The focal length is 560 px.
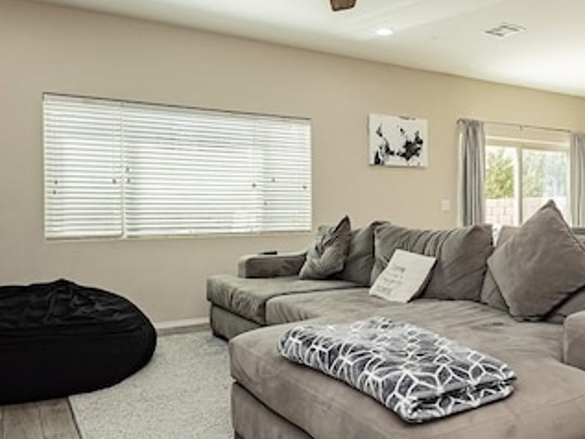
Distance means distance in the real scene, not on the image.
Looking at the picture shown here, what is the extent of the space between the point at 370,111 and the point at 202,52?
77.6 inches

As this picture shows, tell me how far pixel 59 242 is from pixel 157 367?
5.38 ft

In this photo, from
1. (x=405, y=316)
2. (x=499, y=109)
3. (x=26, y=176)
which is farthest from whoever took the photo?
(x=499, y=109)

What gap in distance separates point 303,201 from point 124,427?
3468mm

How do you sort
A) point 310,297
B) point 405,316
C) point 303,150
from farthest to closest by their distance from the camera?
point 303,150
point 310,297
point 405,316

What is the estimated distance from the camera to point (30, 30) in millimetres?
4814

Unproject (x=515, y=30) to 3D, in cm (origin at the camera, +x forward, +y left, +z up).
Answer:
(509, -212, 179)

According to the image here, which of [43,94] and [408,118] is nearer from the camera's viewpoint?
[43,94]

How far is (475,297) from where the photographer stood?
3223mm

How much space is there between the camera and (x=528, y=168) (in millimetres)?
7740

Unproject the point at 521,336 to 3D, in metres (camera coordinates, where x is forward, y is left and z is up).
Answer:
(2.32, -0.99, -0.50)

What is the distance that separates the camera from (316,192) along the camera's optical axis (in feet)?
19.8

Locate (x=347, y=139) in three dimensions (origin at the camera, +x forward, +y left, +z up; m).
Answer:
(6.21, -0.64, 0.89)

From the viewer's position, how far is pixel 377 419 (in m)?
1.57

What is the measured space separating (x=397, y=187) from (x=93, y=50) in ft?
11.3

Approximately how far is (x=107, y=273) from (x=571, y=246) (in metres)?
3.87

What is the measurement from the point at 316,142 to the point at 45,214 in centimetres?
265

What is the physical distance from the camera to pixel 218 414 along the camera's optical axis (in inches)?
117

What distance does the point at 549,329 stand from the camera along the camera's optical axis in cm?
242

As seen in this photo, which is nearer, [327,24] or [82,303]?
[82,303]

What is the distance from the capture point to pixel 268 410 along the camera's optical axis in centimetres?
226

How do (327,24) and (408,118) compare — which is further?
(408,118)

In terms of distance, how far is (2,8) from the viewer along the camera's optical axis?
473 cm
